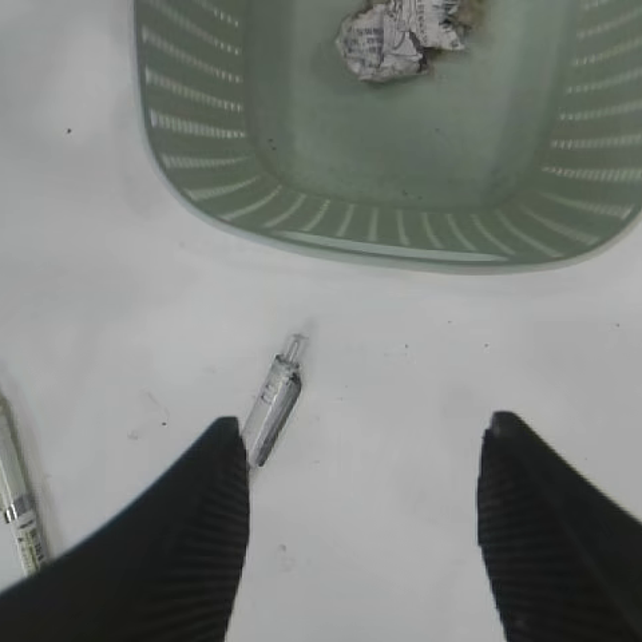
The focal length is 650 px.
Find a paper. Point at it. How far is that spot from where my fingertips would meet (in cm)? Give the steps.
Where the fingertips would meet: pixel (358, 432), depth ≈ 12.1 cm
Paper: pixel (384, 40), depth ≈ 24.4 cm
Ahead = object depth − fingertip depth = 24.4 − 12.1 = 12.3 cm
Right of the fingertips ≈ 0.8 cm
Down from the fingertips ≈ -12.0 cm
Straight-line distance = √(ahead² + right² + down²) = √(12.3² + 0.8² + (-12.0)²) = 17.2 cm
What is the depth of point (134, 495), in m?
0.293
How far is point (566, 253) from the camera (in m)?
0.187
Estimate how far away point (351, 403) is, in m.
0.286
